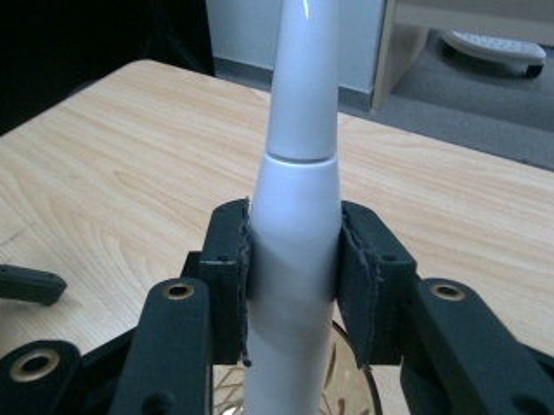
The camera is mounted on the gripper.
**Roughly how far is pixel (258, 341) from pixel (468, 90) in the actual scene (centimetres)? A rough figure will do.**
162

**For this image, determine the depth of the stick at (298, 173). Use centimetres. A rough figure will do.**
8

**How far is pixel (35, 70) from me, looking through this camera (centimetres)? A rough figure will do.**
121

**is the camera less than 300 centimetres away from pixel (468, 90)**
Yep

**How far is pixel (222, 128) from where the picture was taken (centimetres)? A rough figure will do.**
38

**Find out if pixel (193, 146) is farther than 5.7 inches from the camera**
Yep

